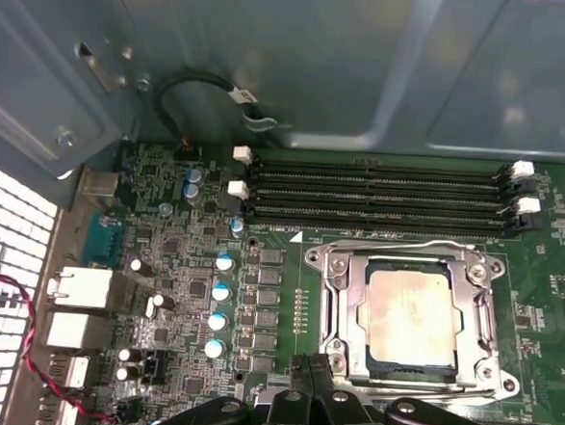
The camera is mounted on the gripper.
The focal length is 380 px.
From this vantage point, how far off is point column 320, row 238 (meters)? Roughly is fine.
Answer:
0.20
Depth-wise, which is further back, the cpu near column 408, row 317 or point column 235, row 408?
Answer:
cpu near column 408, row 317
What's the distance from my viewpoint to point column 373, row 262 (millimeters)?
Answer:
192
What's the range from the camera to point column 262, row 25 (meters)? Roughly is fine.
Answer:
0.15
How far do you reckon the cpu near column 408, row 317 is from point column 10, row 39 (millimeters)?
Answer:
183
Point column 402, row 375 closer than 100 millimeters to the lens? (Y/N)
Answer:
N.
